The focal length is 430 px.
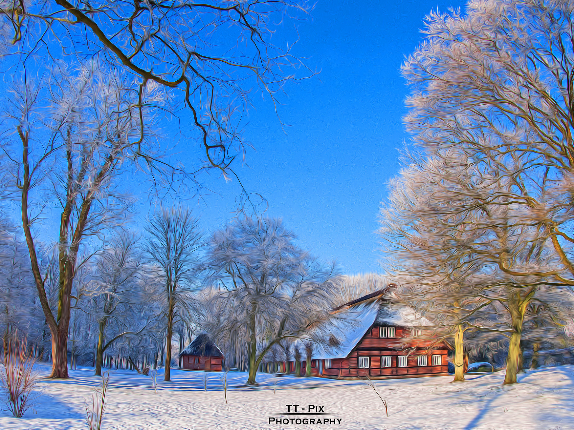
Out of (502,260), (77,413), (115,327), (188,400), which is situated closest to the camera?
(77,413)

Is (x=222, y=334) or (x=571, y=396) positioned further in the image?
(x=222, y=334)

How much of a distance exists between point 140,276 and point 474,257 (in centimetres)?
2269

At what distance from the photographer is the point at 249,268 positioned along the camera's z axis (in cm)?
2666

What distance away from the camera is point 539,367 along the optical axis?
31.9 meters

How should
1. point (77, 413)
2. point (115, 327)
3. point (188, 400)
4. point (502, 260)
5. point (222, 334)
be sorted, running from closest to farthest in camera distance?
point (77, 413), point (502, 260), point (188, 400), point (222, 334), point (115, 327)

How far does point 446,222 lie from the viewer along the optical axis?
43.0 feet

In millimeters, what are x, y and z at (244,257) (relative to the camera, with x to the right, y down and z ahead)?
(-2603, 2666, 26562)

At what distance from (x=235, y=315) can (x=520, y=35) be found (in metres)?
19.9

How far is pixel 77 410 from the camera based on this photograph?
10.5m

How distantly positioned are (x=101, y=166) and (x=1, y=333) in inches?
1116

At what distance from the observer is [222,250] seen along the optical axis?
2725 cm

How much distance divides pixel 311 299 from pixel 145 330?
1483 cm

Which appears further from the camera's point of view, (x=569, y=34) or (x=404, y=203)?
(x=404, y=203)

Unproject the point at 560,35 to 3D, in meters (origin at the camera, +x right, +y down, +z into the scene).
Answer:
(8.59, -5.65, 13.27)

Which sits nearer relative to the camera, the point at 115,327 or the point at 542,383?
the point at 542,383

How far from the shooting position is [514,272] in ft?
40.9

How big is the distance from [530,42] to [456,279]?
7802 mm

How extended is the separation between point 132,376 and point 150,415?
29.3 m

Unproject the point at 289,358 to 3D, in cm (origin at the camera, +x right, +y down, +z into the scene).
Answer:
(17, 1078, 3225)

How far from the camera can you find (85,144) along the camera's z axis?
46.6 feet

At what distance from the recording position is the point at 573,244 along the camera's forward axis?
49.2ft

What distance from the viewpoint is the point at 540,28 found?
13.2 m
